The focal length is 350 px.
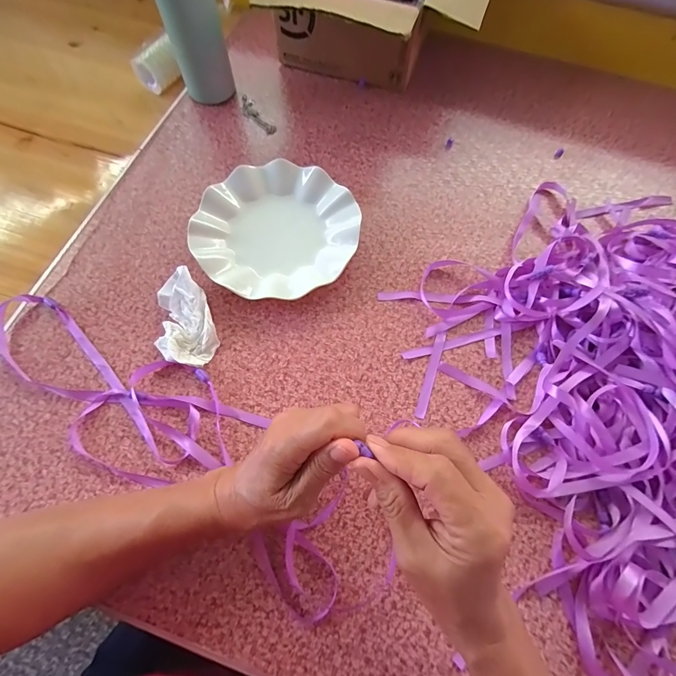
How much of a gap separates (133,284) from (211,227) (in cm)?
10.7

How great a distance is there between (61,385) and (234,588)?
0.25 m

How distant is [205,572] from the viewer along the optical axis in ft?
0.96

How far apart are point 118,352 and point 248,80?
1.413ft

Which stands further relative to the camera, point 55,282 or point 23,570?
point 55,282

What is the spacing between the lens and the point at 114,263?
0.40 metres

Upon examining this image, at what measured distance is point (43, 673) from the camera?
82.0 centimetres

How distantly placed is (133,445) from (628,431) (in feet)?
1.51

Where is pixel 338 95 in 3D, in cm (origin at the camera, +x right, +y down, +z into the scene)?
(0.1, -34.7, 50.4)

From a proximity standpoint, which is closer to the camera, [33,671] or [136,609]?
[136,609]

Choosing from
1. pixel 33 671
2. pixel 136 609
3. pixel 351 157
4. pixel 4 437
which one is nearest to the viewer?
pixel 136 609

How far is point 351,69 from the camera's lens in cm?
49.2

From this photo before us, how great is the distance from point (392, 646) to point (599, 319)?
0.34 m

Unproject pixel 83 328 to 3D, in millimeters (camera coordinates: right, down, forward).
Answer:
(-266, -10, 369)

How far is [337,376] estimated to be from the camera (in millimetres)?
361

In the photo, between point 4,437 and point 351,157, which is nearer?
point 4,437

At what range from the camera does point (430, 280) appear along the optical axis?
40.3cm

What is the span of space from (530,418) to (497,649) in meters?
0.20

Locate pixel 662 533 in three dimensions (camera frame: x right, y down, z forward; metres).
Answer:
(0.268, 0.161, 0.290)

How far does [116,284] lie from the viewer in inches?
15.40

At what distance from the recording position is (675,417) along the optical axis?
0.32 metres

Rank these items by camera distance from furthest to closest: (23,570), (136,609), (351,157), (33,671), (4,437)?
(33,671) → (351,157) → (4,437) → (136,609) → (23,570)

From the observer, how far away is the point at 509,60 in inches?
21.45
